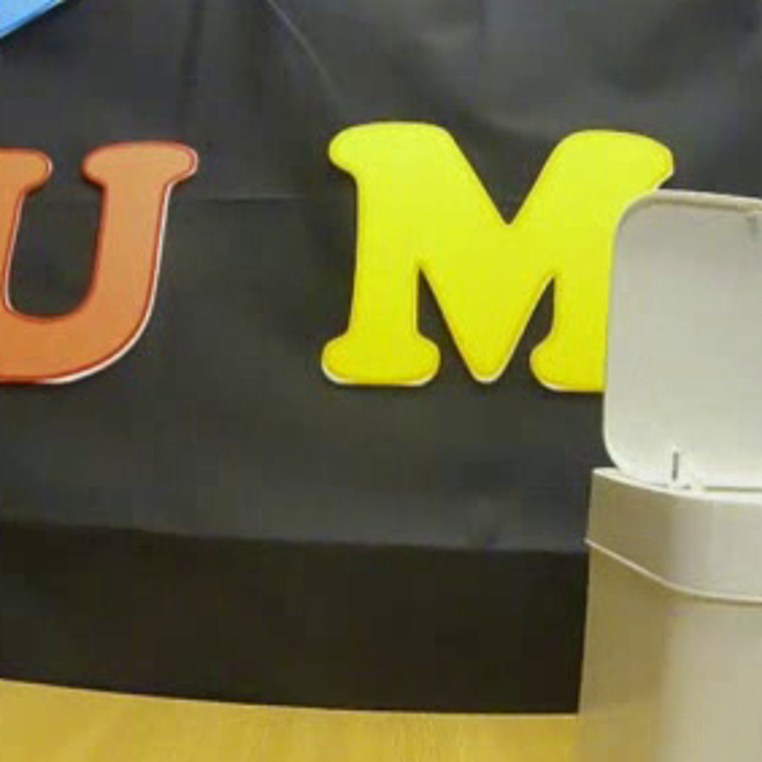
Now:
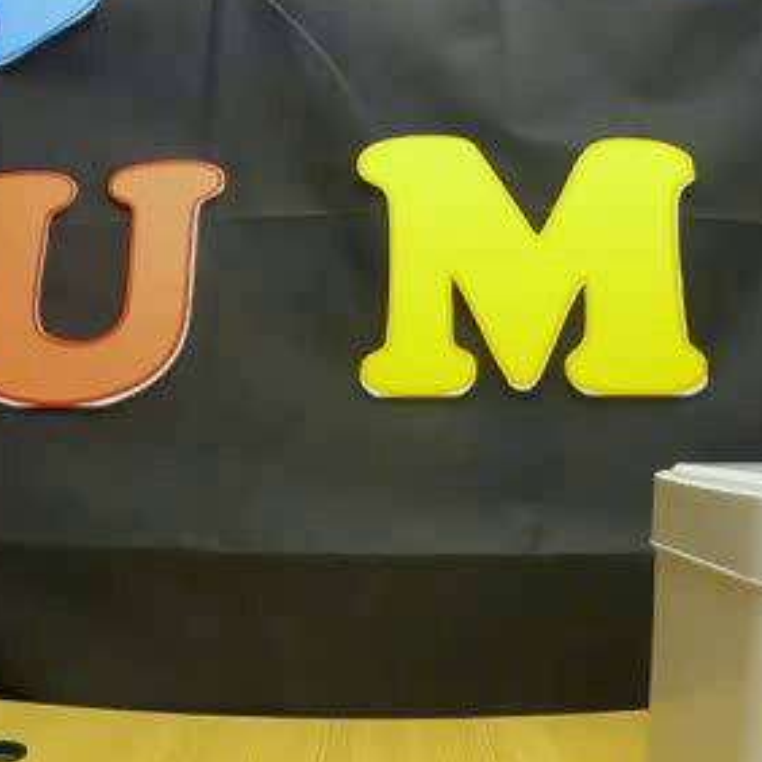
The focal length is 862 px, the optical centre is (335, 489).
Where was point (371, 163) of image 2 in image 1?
[344, 149]
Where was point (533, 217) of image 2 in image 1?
[504, 207]
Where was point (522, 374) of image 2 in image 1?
[486, 365]
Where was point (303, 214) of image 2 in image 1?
[274, 198]
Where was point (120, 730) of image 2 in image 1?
[65, 708]
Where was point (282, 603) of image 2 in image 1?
[233, 588]
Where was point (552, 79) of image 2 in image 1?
[533, 70]
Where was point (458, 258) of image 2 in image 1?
[426, 246]
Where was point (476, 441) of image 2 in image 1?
[437, 432]
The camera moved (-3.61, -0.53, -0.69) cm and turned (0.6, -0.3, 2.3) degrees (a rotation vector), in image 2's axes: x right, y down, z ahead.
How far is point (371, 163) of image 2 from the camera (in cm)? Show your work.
Same point in image 1: (344, 149)
Lens distortion: too large to triangulate
Depth by eye: about 79.7 cm
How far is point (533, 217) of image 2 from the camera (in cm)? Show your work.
Same point in image 1: (504, 207)
Lens distortion: too large to triangulate
Depth by eye: about 79.9 cm
